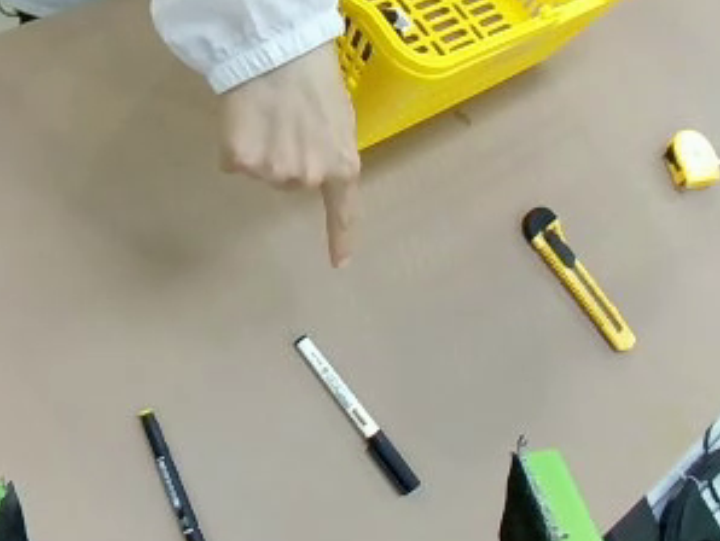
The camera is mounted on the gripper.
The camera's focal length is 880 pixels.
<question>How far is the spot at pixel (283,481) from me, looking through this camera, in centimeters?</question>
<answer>59.6 cm</answer>
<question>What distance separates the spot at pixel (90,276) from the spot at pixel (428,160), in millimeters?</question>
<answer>304 mm</answer>
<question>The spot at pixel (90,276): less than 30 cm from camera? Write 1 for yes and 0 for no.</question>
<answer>0</answer>
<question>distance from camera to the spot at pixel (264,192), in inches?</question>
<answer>26.5 in</answer>
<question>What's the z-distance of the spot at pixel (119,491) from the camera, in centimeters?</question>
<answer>55.2 cm</answer>
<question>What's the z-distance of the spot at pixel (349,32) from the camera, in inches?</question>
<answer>22.9 in</answer>
